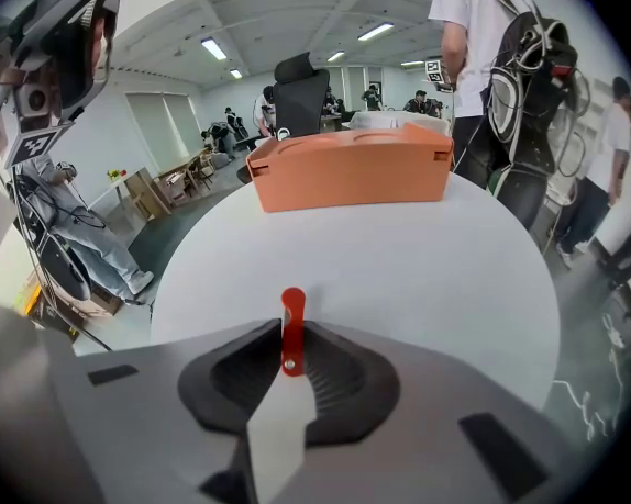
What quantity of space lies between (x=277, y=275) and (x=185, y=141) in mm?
4986

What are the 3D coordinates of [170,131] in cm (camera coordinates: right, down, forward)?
(-320.7, -270.4, 234.5)

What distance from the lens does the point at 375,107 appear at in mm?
3845

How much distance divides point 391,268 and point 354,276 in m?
0.04

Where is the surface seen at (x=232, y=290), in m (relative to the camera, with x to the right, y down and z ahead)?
(-0.083, 0.040, 0.153)

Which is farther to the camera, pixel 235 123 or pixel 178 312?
pixel 235 123

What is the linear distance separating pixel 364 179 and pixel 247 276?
176 mm

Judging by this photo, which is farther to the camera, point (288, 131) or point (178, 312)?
point (288, 131)

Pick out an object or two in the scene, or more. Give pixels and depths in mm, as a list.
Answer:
- red utility knife (294,329): 100 mm

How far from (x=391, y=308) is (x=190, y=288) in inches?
8.08

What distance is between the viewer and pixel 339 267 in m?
0.16

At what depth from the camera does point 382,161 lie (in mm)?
170

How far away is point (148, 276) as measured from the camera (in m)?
1.07

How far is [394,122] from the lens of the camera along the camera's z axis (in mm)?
848

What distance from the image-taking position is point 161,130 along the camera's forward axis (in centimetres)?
205.5

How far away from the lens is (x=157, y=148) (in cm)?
208.4

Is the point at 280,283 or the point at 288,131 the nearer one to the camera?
the point at 280,283

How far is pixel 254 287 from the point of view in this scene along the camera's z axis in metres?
0.15
